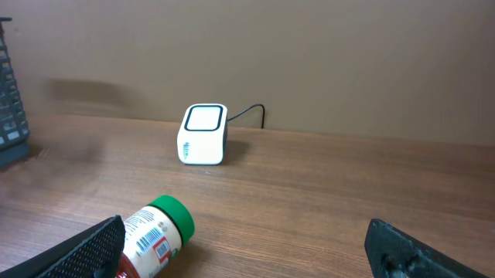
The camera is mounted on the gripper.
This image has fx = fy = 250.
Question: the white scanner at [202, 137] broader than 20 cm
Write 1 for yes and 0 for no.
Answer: 0

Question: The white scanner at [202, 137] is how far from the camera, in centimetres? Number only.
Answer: 47.6

